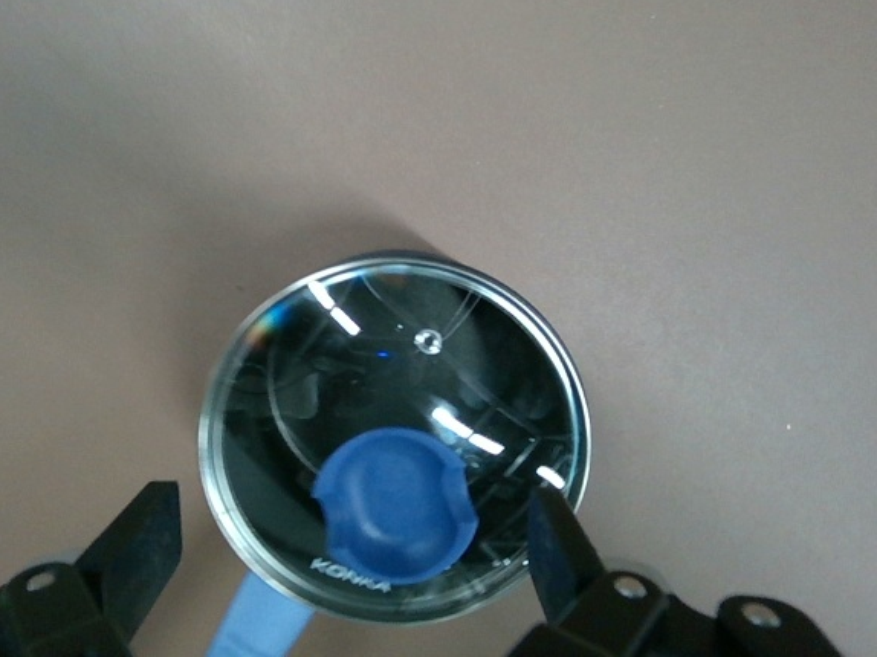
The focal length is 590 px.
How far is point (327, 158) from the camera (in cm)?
32.0
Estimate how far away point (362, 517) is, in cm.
21.5
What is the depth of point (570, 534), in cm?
12.5
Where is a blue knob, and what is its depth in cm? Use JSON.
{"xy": [391, 504], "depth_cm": 21.6}
